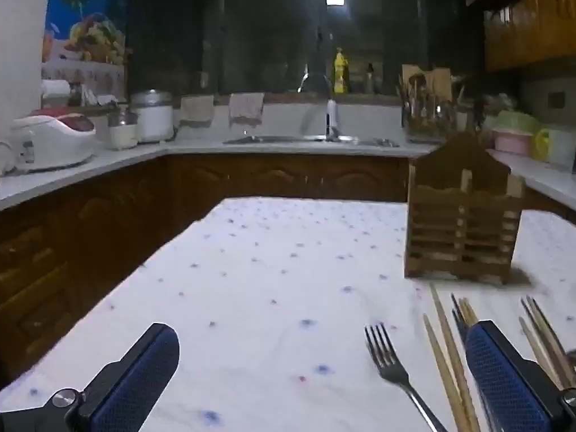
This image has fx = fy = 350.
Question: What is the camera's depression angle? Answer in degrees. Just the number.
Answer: 17

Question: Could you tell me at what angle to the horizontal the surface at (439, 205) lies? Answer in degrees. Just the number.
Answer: 88

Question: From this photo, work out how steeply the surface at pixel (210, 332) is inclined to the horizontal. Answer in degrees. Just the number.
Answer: 0

